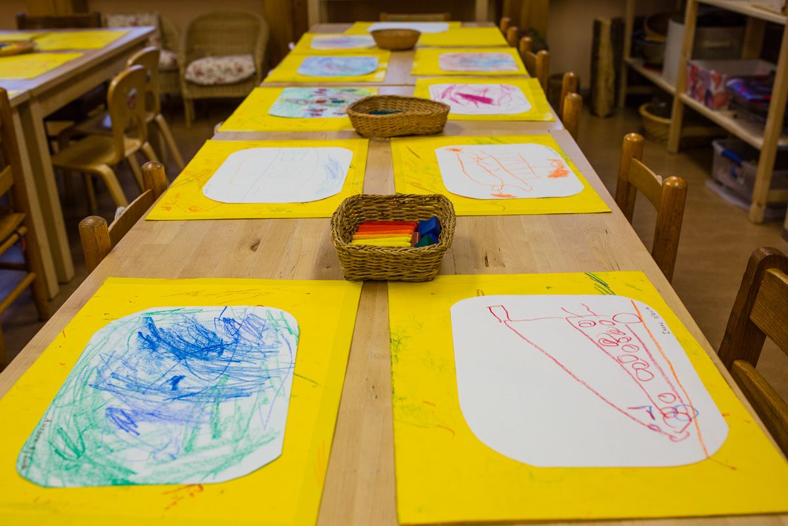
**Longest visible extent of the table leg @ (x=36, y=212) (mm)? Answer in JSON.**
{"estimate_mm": 464}

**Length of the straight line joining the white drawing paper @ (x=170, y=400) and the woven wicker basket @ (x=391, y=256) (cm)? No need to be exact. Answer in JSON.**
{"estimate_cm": 36}

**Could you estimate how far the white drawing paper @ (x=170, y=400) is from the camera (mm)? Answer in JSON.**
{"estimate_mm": 1138}

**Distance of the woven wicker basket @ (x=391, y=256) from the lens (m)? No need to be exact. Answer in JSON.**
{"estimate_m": 1.31}

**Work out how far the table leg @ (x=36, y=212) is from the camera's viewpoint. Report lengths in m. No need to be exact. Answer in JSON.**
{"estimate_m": 2.34}

